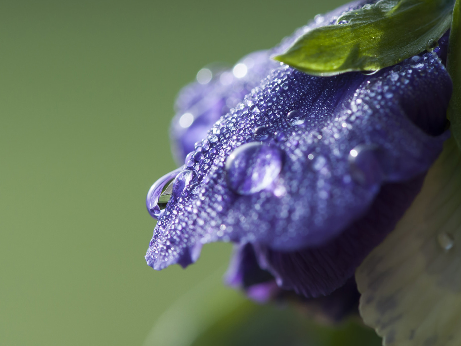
What depth does the camera see the small water bead at (253,167) at?
[A] 9 cm [B] 6 cm
B
What depth does the camera see the purple flower at (298,165) at?
[A] 4 cm [B] 6 cm
B
What depth does the camera see the green leaf at (374,34) at?
[A] 7 cm [B] 3 cm [C] 14 cm [D] 2 cm
A
What depth does the camera see the point at (329,227) at?
[A] 3 cm [B] 11 cm [C] 1 cm [D] 6 cm
D
What depth does the camera see the point at (201,196) at? A rough figure will do.
6 cm.
What depth does the camera see the point at (316,187) at?
[A] 11 cm [B] 20 cm [C] 3 cm [D] 6 cm
D
Estimate the camera's range to the point at (182,244).
[A] 12 cm [B] 6 cm
B
